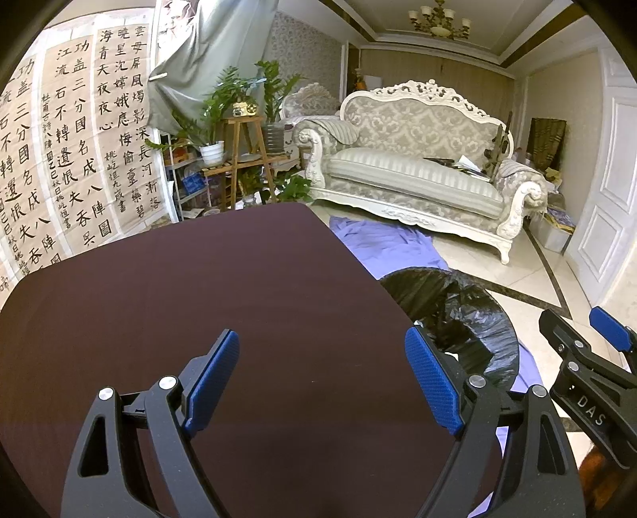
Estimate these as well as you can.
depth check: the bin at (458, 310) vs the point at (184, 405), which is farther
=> The bin at (458, 310).
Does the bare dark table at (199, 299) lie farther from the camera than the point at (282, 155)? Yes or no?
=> No.
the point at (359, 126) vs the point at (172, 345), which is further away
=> The point at (359, 126).
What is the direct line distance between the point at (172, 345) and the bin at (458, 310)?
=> 446 mm.
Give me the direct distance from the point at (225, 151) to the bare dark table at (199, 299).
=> 1323 mm.
